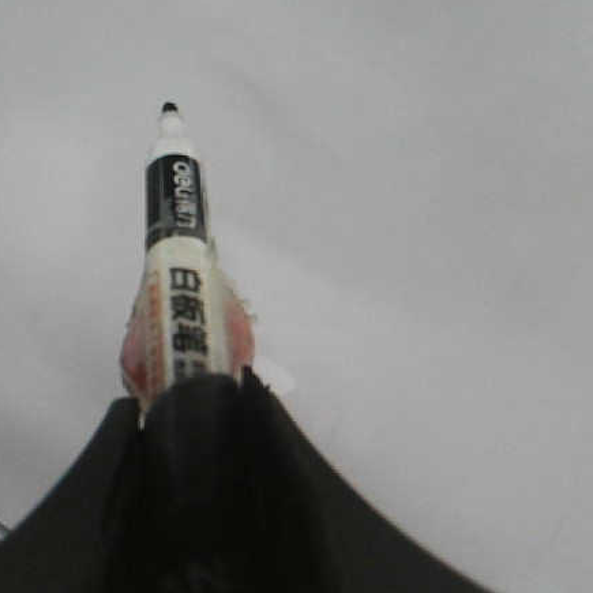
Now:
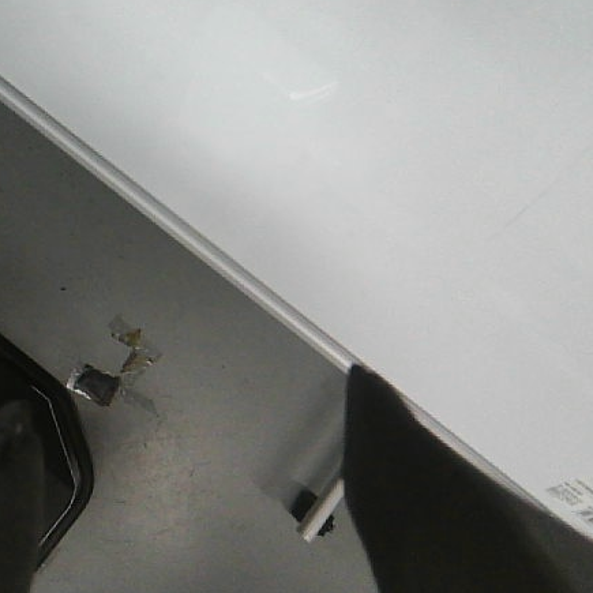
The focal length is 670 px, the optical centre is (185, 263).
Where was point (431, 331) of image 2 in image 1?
out of view
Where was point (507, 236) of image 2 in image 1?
out of view
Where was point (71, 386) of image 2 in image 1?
out of view
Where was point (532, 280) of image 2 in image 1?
out of view
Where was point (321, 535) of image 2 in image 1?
out of view
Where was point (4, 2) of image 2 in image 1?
out of view
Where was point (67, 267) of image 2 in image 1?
out of view
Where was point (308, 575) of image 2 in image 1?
out of view
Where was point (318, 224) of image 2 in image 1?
out of view
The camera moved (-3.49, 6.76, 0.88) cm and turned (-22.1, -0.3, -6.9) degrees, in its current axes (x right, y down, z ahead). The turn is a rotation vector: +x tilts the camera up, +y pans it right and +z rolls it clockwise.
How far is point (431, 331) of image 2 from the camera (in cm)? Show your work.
Match in image 1: out of view, so can't triangulate
Depth ≈ 38.6 cm
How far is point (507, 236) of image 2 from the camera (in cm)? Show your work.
Match in image 1: out of view, so can't triangulate
Depth ≈ 32.6 cm
